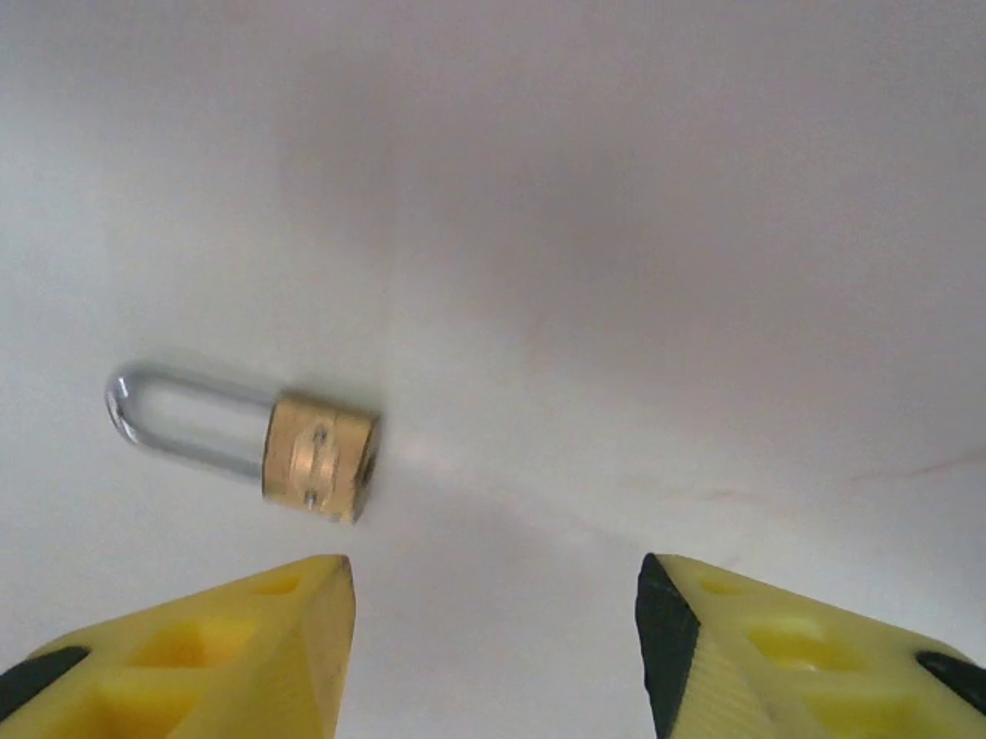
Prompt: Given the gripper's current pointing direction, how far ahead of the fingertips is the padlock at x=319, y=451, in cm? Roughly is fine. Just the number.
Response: 6

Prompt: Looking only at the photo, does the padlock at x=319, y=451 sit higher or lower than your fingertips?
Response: higher

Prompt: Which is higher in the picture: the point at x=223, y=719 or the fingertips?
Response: the fingertips

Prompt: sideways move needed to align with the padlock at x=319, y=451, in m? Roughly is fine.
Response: left by 0.04

